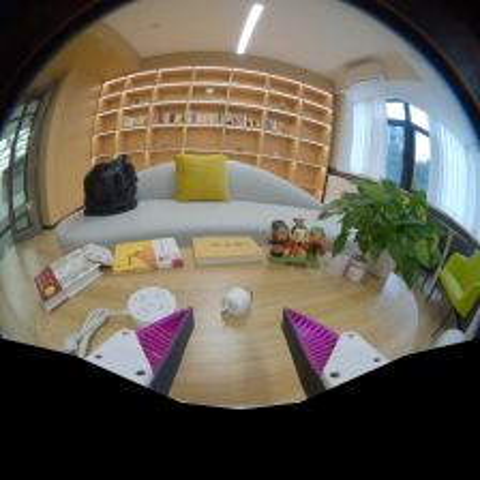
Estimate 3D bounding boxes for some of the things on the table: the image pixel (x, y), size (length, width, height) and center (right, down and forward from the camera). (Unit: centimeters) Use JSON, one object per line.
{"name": "white power adapter", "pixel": [236, 301], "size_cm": [4.4, 4.1, 4.9], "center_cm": [-0.6, 12.5, 35.4]}

